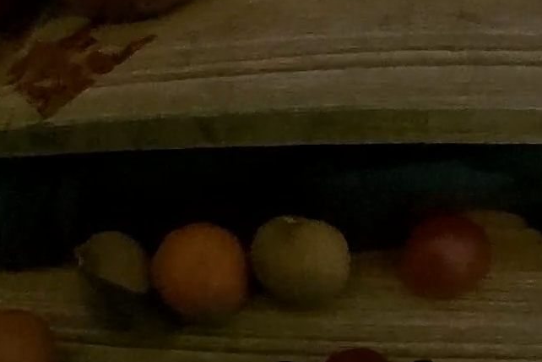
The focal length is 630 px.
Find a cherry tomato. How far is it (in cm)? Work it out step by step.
Pixel: (447, 252)
Opposite edges: (401, 257), (490, 257)
Size in pixels = 490 - 401 = 89 px
Real size ≈ 2.6 cm
Distance = focal length * real size / size in pixels = 630 * 2.6 / 89 = 18.4 cm
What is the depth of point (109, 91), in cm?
16.1
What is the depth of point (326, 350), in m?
0.181
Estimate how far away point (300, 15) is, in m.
0.170
